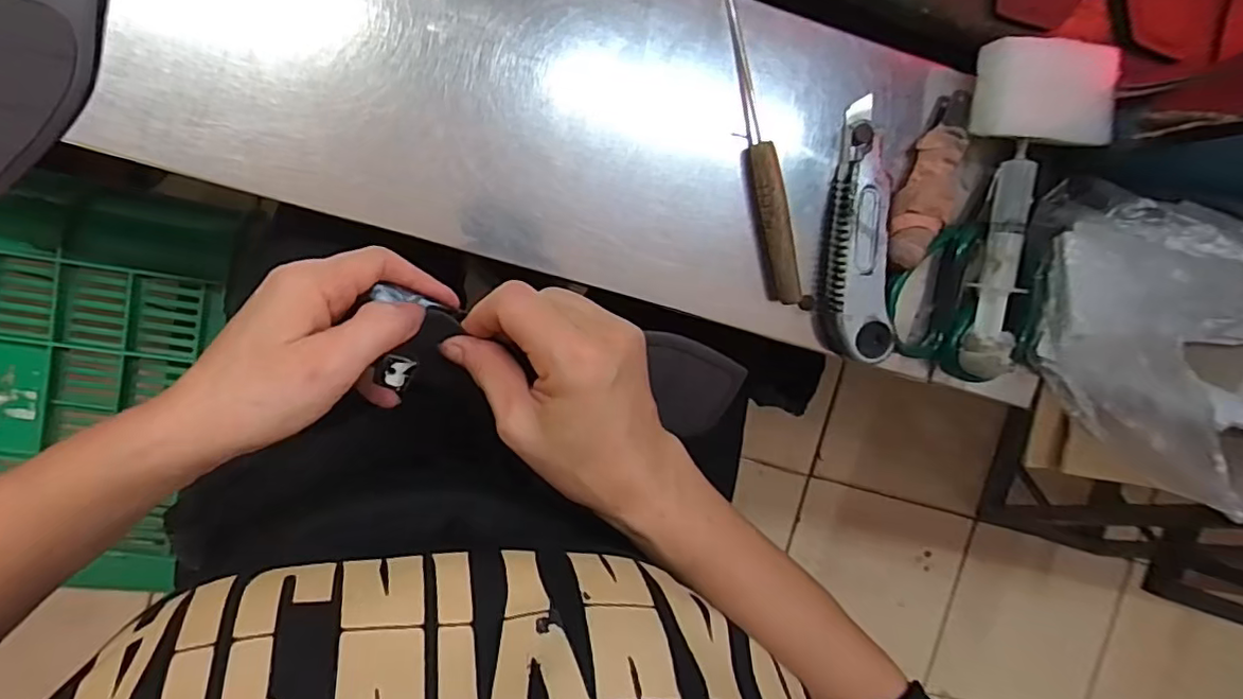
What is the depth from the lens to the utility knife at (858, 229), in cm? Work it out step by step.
Edges: (858, 98), (863, 363)
Actual size parallel to the image plane ~ 16.3 cm
Size in pixels = sqrt((863 - 858)**2 + (363 - 98)**2) = 265 px
Focal length ~ 610 px
Distance from the camera = focal length * actual size / size in pixels = 610 * 16.3 / 265 = 37.5 cm
